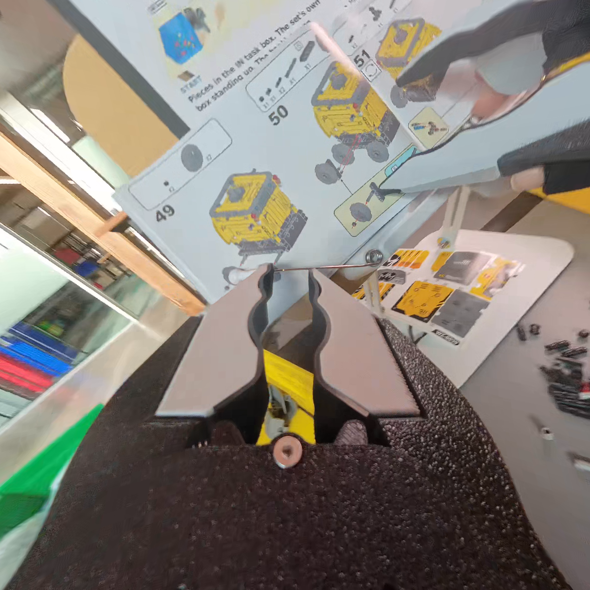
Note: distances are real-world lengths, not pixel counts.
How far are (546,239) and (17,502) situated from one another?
825 millimetres

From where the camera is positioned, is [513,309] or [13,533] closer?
[513,309]

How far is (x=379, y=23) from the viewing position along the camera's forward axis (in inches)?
6.78

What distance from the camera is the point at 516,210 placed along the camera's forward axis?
0.331 meters

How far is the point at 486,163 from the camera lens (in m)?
0.116

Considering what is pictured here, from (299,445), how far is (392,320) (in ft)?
0.933

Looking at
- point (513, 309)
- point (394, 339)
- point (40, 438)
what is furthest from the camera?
point (40, 438)

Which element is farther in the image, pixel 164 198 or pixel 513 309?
pixel 513 309

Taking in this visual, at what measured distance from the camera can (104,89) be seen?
15.2 cm

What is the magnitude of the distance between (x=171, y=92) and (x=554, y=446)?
355mm

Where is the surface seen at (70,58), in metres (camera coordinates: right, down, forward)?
(-0.135, -0.142, 0.149)

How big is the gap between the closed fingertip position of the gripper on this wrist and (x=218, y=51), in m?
0.151

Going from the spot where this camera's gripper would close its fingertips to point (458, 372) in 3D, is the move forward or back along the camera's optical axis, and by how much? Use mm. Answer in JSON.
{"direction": "forward", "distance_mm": 87}

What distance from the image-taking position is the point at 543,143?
0.333 ft

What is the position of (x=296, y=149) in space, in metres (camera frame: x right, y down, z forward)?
(0.001, -0.093, 0.158)

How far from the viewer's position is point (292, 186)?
6.28 inches

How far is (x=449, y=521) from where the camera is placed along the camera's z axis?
0.141 ft

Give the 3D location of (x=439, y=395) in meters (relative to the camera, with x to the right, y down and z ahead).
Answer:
(0.040, 0.028, 0.068)

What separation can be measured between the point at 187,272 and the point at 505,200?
433 millimetres

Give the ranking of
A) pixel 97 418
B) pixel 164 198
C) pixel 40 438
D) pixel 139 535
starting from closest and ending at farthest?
pixel 139 535, pixel 97 418, pixel 164 198, pixel 40 438

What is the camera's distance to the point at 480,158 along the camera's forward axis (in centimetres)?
11.8

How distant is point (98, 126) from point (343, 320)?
0.190 meters

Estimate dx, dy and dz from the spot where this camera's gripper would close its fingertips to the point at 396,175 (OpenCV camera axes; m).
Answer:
(0.063, -0.060, 0.000)

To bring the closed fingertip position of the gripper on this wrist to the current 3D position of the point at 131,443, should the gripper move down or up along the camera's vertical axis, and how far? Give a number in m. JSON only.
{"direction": "down", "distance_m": 0.049}

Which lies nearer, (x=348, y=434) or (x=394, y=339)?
(x=348, y=434)

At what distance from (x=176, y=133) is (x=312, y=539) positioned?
0.657 ft

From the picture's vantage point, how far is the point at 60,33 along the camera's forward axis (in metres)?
2.311
